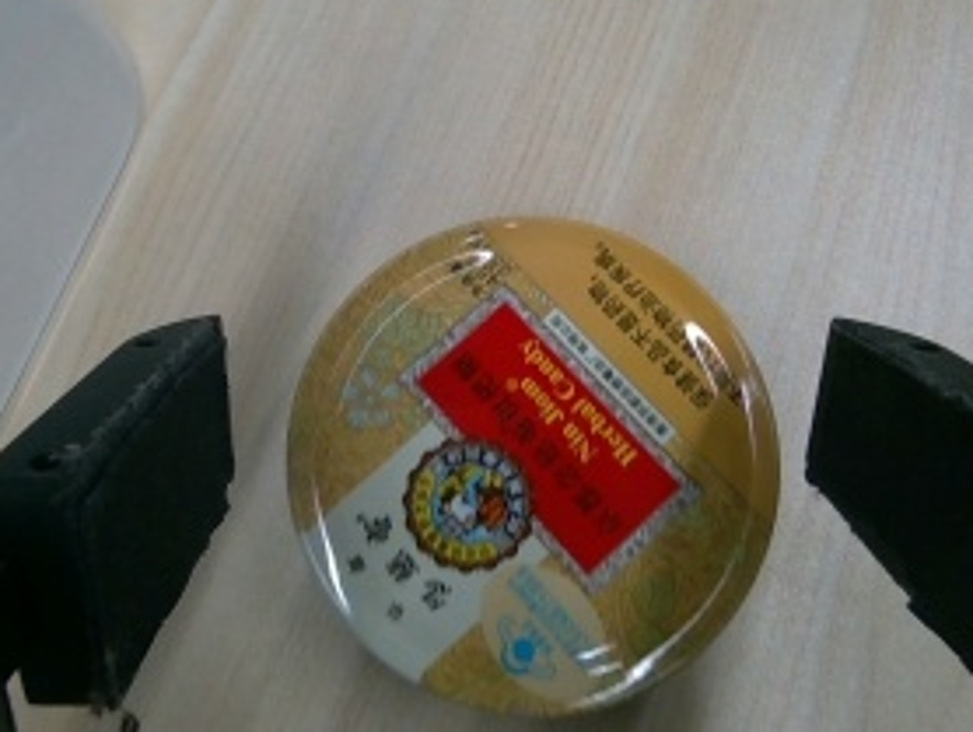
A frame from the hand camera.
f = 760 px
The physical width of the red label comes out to 15 mm.
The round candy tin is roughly 69 mm across.
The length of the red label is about 36 mm.
